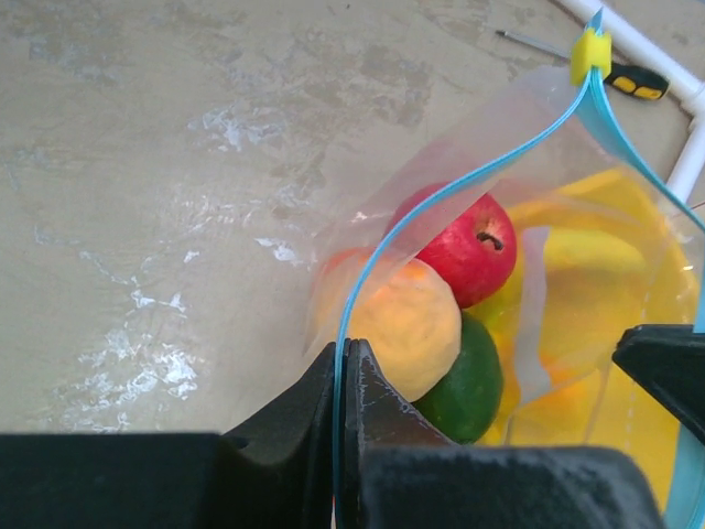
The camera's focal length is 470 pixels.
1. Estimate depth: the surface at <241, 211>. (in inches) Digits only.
15.8
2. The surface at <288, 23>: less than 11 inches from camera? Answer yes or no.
No
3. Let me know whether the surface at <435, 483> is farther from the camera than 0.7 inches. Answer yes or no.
Yes
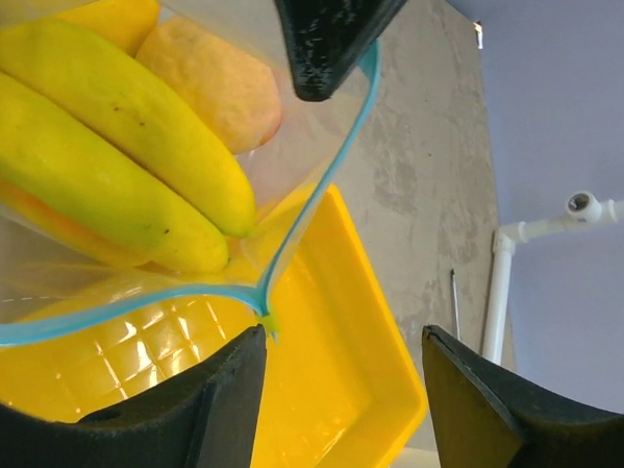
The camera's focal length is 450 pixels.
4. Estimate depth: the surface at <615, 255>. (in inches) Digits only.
23.7
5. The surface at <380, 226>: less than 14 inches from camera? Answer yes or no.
No
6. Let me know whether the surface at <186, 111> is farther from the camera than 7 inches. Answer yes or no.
Yes
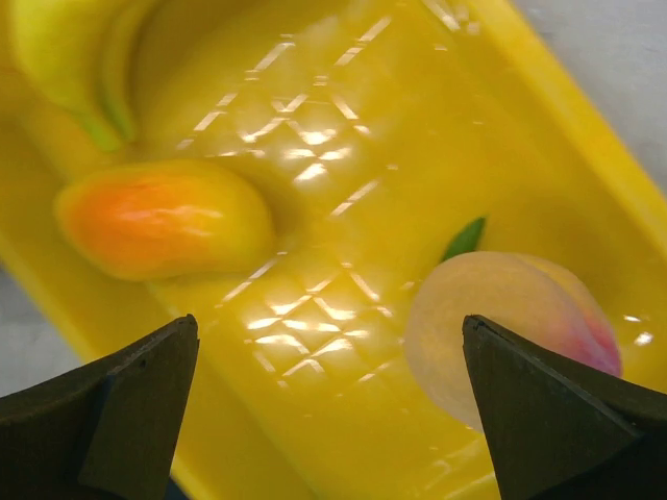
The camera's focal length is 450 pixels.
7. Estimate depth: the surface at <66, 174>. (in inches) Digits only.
10.9
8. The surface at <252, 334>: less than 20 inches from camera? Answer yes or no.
Yes
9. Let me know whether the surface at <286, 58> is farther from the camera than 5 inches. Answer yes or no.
Yes
